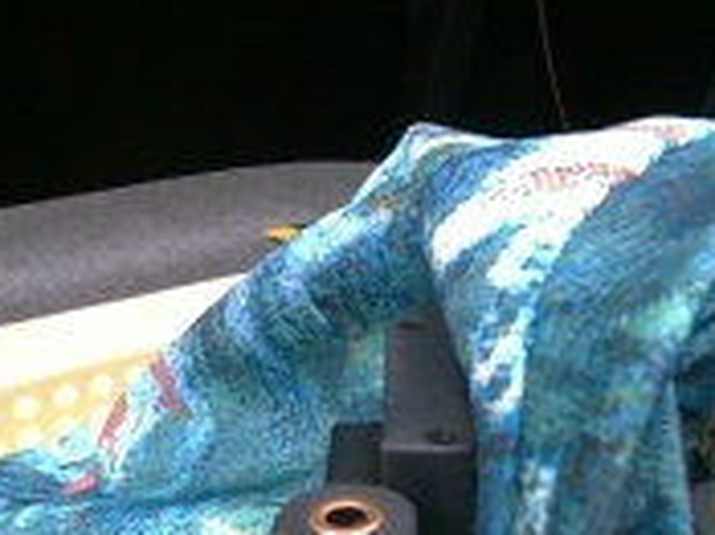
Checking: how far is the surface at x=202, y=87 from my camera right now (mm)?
1599mm
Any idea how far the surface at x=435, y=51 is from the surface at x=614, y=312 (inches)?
61.3in
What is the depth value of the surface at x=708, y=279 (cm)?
7.8cm
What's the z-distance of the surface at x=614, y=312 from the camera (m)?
0.078m
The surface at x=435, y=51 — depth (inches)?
62.3in
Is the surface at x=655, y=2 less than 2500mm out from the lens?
Yes
